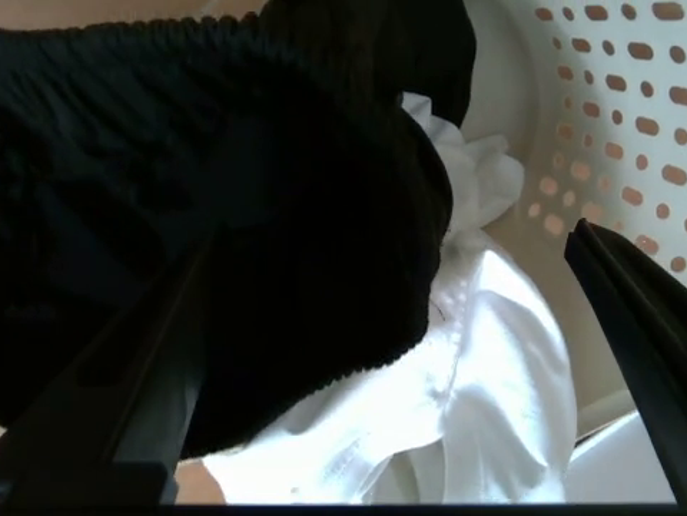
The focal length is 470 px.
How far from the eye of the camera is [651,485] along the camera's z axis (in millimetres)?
698

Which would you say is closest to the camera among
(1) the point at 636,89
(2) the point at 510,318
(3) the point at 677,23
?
(2) the point at 510,318

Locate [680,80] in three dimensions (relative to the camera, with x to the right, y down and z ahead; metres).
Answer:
(0.275, -0.144, 0.357)

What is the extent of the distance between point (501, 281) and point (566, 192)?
0.920ft

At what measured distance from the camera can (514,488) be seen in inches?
10.30

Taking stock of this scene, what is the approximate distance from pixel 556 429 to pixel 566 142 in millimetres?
333

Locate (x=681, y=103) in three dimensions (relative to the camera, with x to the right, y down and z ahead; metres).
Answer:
(0.284, -0.129, 0.367)

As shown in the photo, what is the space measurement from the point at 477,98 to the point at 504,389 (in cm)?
31.8

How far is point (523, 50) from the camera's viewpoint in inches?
18.06

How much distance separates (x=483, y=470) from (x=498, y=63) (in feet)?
1.264

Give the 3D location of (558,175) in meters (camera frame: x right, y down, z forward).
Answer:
(0.237, -0.090, 0.492)

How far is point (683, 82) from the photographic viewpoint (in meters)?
0.356

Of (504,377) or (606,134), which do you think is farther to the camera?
(606,134)

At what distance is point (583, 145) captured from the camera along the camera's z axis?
0.468 metres

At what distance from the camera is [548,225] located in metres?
0.492

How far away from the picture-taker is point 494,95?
1.555 feet

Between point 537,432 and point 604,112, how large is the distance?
0.334 m

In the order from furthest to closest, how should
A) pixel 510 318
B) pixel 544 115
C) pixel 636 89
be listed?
pixel 544 115
pixel 636 89
pixel 510 318

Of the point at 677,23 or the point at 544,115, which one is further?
the point at 544,115

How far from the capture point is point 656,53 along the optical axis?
1.185 feet

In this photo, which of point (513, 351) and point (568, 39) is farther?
point (568, 39)

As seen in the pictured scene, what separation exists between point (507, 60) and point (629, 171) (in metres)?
0.163

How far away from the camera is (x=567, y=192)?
1.590 ft
